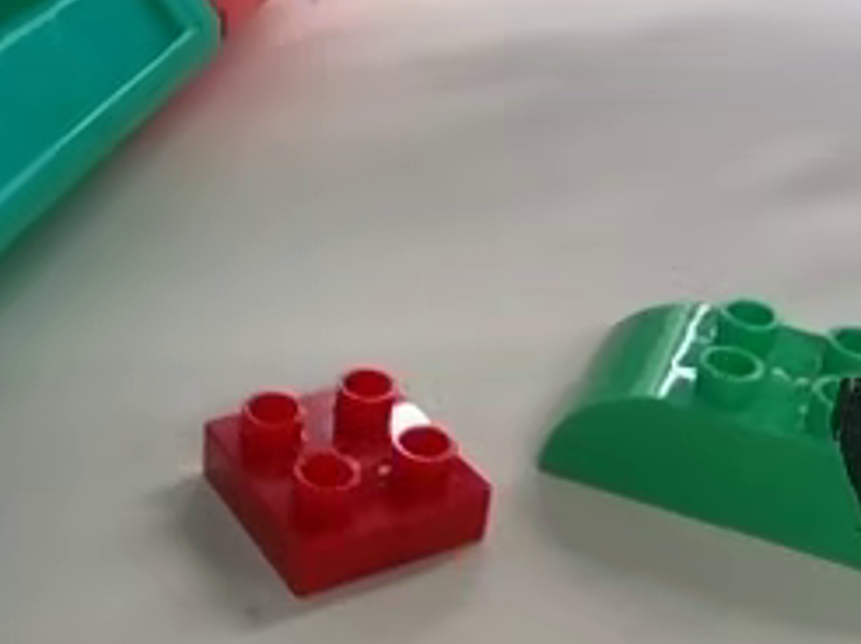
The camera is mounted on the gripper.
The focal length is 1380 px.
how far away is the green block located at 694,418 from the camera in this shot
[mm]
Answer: 198 millimetres
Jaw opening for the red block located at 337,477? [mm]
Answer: 32 millimetres
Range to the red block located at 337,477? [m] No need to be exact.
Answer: 0.19 metres
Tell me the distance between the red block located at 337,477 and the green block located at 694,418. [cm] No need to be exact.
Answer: 5 centimetres
